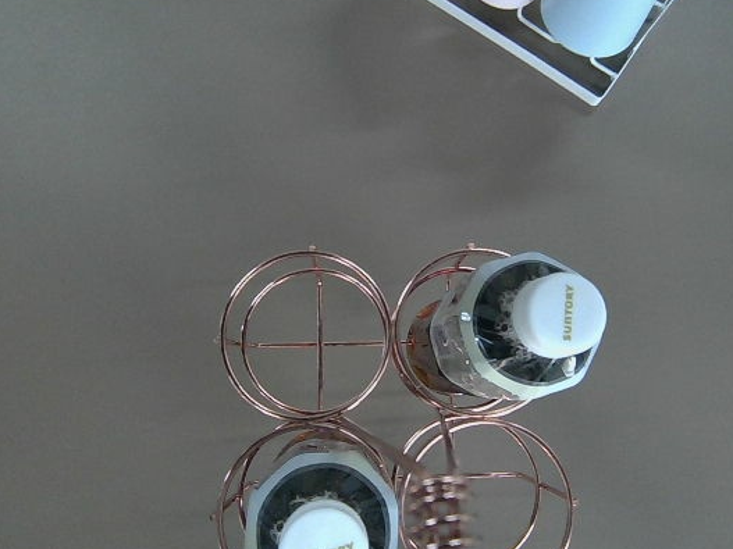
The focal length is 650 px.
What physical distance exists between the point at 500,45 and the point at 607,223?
0.560ft

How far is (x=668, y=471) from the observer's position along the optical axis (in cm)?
49.4

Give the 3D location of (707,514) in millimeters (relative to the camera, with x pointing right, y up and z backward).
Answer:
(264, -186, -490)

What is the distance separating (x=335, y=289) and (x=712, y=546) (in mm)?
354

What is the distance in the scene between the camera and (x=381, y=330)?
1.690ft

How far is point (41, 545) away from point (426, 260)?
1.233ft

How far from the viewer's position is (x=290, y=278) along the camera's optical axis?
523 mm

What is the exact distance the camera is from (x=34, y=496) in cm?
51.9

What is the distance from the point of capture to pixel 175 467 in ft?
1.692

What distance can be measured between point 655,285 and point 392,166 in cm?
23.1

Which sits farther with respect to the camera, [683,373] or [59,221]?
[59,221]

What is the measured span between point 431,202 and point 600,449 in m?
0.236

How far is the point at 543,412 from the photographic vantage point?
50.3 centimetres

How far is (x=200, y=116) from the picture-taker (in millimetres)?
539

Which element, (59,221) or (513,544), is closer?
(513,544)

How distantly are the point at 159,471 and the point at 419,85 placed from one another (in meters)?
0.373

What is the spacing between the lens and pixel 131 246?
53.2 centimetres

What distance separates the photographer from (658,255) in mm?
508

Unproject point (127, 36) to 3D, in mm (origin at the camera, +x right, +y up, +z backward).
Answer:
(-199, 199, -548)

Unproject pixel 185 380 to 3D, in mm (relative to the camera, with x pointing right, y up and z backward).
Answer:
(-143, -84, -521)
